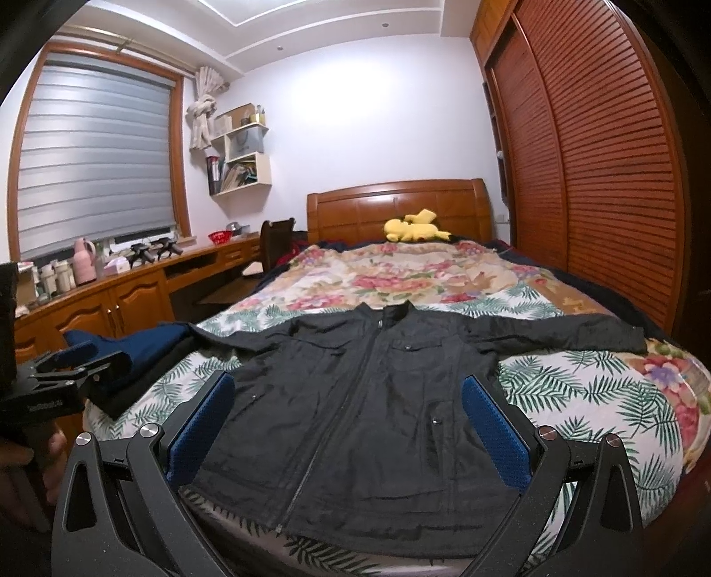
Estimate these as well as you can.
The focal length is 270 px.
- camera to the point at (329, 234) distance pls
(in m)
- It's 2.183 m away.
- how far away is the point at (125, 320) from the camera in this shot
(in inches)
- Around 38.7 in.
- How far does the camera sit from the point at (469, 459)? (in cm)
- It's roughly 26.0 cm from the lens.
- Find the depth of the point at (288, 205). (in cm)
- Its depth is about 233.1 cm.
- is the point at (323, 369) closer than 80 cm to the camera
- yes
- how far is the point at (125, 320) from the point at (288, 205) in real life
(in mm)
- They're about 1718 mm apart.
